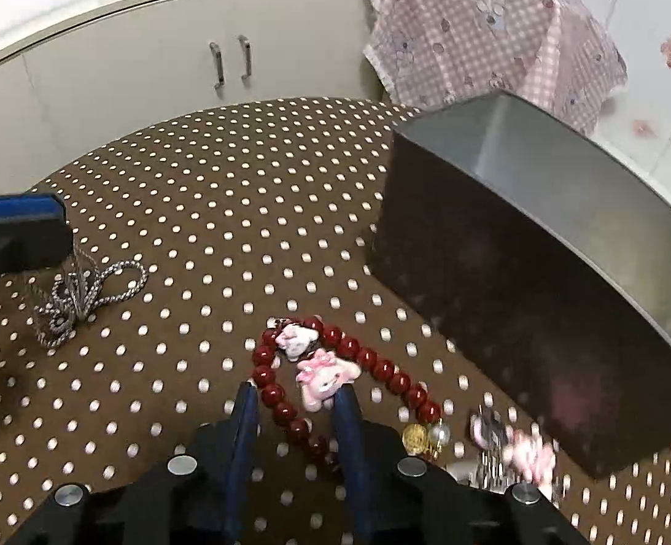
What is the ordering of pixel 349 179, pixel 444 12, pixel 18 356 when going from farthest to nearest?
pixel 444 12, pixel 349 179, pixel 18 356

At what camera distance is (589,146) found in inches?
5.48

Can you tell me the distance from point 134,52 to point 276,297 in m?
0.62

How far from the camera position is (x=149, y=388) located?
119 millimetres

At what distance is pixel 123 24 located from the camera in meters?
0.46

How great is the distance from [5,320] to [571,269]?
0.731ft

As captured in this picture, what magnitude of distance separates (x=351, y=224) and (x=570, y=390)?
12.1cm

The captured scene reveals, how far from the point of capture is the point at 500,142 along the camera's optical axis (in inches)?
4.68

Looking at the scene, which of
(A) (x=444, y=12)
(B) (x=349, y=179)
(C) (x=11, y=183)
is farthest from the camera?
(A) (x=444, y=12)

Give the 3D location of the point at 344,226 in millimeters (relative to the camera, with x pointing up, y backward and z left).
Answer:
(22, -181, -4)

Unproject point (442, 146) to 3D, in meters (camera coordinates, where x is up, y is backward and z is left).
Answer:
(0.039, -0.109, -0.033)

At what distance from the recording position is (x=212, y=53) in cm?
62.0

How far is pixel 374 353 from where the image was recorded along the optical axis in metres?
0.14

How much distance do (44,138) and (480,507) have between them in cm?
71.2

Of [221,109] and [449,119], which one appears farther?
[221,109]

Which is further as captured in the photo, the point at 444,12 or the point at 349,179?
the point at 444,12

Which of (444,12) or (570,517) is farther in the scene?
(444,12)

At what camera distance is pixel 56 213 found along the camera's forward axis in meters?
0.09

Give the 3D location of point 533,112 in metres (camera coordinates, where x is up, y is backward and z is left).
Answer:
(0.075, -0.148, -0.093)

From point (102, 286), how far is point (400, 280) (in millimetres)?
128

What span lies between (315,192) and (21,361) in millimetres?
164

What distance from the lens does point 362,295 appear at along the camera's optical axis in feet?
0.51

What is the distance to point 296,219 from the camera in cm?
18.1
